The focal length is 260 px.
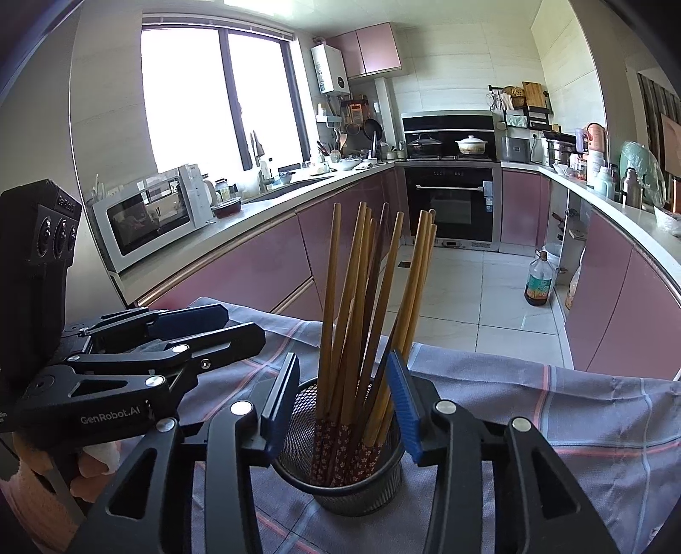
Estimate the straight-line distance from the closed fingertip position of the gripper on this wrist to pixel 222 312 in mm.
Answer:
97

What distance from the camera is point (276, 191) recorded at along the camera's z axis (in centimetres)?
147.2

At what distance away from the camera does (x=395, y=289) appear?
176.2 cm

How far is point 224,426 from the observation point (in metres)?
0.066

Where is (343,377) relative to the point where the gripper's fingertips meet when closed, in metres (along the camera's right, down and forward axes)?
(0.000, 0.018, 0.037)

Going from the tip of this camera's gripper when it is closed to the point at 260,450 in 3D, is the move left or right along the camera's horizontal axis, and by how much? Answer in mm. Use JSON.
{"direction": "left", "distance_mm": 25}

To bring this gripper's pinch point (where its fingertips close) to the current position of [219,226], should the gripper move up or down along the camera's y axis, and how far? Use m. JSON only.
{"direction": "up", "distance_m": 0.271}

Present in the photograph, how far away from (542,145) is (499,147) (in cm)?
46.0

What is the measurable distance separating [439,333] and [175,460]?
141.6cm

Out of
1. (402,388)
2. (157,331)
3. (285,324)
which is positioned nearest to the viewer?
(402,388)

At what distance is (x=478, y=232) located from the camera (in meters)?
1.980

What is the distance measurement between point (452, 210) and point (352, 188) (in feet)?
3.402

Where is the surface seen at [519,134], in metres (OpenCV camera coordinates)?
(1.634, -1.483, 1.647)

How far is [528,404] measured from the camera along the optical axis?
19.6 centimetres

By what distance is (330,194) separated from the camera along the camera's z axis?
1.256 meters

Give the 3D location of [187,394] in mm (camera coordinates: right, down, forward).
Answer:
(-212, 136, 294)

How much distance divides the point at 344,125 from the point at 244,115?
3.478ft

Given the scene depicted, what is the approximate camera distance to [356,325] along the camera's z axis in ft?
0.525

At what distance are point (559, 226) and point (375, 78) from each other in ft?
7.133

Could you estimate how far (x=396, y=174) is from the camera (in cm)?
205.4

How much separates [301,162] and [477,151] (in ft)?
5.037

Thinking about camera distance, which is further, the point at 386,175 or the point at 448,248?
the point at 448,248

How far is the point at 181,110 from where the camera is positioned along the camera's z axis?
3.296ft

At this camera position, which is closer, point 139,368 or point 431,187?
point 139,368

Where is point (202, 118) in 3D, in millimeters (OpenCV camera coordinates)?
(-852, -1075, 1151)

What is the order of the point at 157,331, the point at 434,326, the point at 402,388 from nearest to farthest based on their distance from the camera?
the point at 402,388 → the point at 157,331 → the point at 434,326
